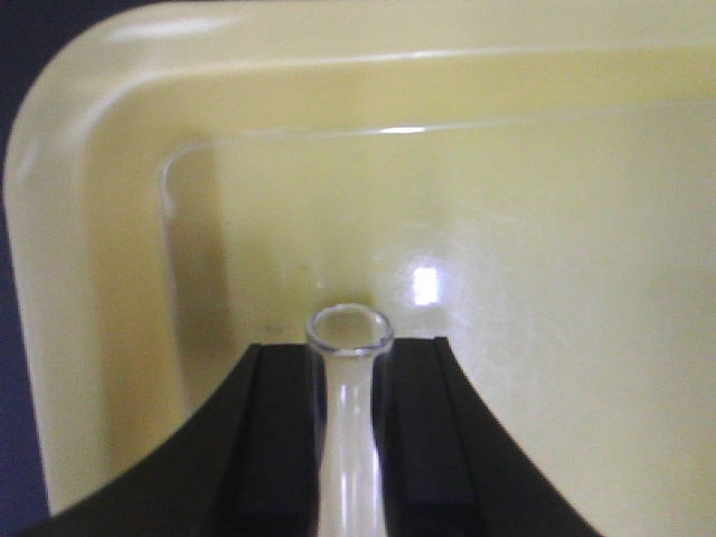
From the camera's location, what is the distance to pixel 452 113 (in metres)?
0.152

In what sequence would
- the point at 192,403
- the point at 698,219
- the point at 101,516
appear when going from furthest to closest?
the point at 698,219 > the point at 192,403 > the point at 101,516

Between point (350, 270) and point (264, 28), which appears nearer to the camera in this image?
point (264, 28)

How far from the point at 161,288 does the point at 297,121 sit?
0.184 ft

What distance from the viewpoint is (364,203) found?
0.158 metres

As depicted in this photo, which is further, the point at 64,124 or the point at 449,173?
the point at 449,173

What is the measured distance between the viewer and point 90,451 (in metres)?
0.122

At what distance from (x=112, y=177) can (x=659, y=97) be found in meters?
0.154

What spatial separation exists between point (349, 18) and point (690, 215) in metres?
0.129

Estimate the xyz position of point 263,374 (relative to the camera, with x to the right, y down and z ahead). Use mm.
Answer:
(-15, 24, 100)

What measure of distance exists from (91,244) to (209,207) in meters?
0.035

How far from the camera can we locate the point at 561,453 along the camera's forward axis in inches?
6.95

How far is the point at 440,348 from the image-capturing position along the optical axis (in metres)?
0.107

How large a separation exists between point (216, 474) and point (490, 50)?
0.105 meters

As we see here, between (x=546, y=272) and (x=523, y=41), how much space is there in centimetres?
7.2

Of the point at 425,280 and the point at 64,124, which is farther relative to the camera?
the point at 425,280

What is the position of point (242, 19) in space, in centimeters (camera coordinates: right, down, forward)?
(-2.2, -4.8, 11.8)

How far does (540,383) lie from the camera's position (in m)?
0.173

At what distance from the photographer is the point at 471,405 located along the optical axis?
0.295 feet

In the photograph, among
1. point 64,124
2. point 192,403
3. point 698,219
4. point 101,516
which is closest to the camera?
point 101,516

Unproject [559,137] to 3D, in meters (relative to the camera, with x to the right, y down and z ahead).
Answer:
(0.063, -0.032, 0.164)

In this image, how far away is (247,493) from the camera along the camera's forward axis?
72 mm

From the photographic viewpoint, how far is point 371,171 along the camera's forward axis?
15.7 centimetres
